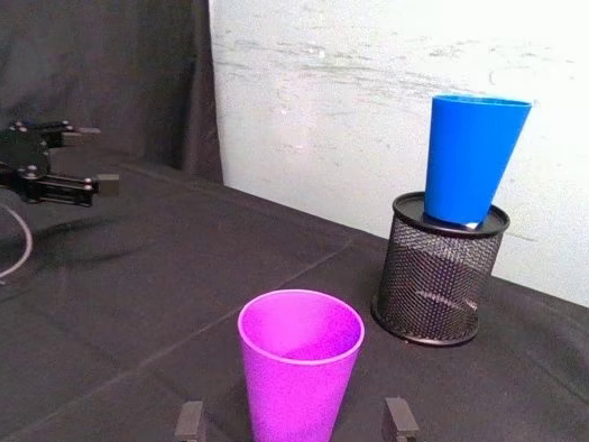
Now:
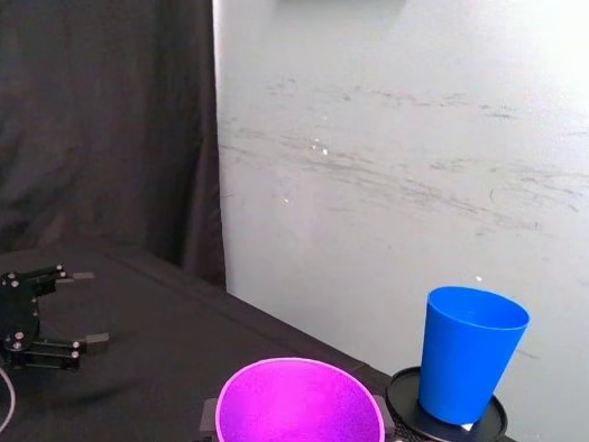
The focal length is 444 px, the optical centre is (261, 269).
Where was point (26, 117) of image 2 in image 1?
[16, 16]
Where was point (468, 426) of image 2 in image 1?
[472, 226]
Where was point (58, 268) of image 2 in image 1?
[65, 123]
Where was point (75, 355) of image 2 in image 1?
[88, 188]
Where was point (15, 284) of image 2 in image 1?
[23, 129]
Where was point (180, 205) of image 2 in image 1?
[176, 123]
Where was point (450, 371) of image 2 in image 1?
[455, 163]
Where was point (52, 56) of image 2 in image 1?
out of view
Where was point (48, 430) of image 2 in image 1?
[64, 278]
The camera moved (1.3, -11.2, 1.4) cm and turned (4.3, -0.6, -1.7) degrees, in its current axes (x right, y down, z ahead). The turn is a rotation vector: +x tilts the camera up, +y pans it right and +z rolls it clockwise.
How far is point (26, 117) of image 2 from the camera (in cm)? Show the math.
In image 1: (16, 16)
Lens distortion: small
Without the rotation = (16, 16) rotated by (-4.3, 0.6, 1.7) degrees = (38, 53)
Shift in y = 53 − 117 = -64 px
Pixels from centre = 53 − 269 = -216 px
Depth = (focal length × move down − pixels from centre × move ahead) ÷ shift = (444 × (-11.2) − (-216) × 1.4) ÷ (-64) = (-4972.8 − (-302.4)) ÷ (-64) = -4670.4 ÷ (-64) = 73.0 cm
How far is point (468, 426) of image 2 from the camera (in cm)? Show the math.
In image 1: (472, 226)
Lens distortion: small
Without the rotation = (472, 226) rotated by (-4.3, 0.6, 1.7) degrees = (478, 266)
Shift in y = 266 − 426 = -160 px
Pixels from centre = 266 − 269 = -3 px
Depth = (focal length × move down − pixels from centre × move ahead) ÷ shift = (444 × (-11.2) − (-3) × 1.4) ÷ (-160) = (-4972.8 − (-4.2)) ÷ (-160) = -4968.6 ÷ (-160) = 31.1 cm
